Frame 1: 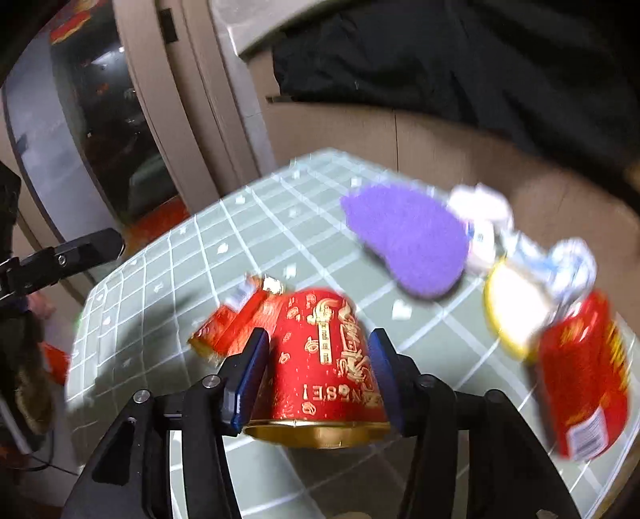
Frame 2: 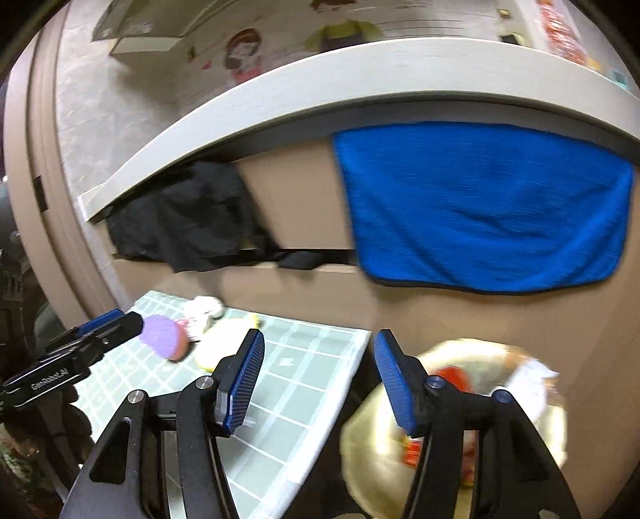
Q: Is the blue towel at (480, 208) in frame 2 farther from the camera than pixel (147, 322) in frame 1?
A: no
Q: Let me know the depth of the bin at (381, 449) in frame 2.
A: 17.5 centimeters
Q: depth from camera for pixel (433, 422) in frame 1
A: 5.5 centimeters
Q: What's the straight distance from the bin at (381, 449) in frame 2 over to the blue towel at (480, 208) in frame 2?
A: 23.8 centimeters
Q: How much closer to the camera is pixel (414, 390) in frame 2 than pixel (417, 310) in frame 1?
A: 10.2 centimeters
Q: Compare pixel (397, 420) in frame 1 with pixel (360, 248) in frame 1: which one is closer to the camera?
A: pixel (397, 420) in frame 1
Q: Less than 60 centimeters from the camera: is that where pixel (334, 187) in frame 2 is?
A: yes
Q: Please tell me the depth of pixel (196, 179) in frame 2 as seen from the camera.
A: 29.2 centimeters
